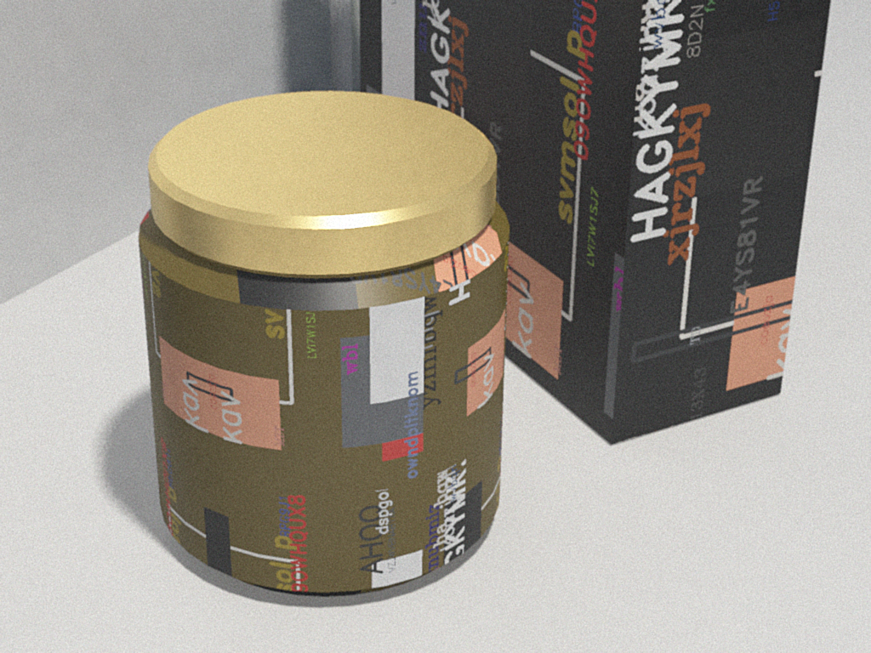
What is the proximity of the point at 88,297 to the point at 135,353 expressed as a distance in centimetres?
4.4

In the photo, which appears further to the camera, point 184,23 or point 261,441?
point 184,23

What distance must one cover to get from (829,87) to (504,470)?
350mm

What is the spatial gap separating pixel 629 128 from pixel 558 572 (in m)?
0.12

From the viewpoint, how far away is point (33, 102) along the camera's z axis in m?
0.53

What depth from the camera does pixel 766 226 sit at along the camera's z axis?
457mm

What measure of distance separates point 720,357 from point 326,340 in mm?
152

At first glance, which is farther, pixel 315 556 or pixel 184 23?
pixel 184 23

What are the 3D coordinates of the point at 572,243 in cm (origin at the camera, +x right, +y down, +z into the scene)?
(3.8, -2.3, 45.8)

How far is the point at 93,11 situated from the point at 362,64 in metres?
0.09

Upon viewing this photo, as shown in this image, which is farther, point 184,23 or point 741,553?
point 184,23

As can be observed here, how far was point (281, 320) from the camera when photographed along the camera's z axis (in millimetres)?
360

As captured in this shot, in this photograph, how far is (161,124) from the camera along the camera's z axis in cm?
58.5

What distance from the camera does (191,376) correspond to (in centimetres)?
37.8

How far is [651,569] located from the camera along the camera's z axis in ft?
1.36

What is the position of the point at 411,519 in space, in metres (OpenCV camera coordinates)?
(-0.006, 0.046, 0.391)

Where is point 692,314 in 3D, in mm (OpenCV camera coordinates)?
(72, -3, 458)

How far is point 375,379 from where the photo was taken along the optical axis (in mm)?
369

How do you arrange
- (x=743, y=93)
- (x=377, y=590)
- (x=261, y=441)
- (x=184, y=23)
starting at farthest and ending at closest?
(x=184, y=23) → (x=743, y=93) → (x=377, y=590) → (x=261, y=441)

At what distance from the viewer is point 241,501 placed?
0.39m

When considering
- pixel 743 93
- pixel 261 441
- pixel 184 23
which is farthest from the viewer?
pixel 184 23

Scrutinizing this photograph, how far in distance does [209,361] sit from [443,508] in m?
0.07

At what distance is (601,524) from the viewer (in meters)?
0.43
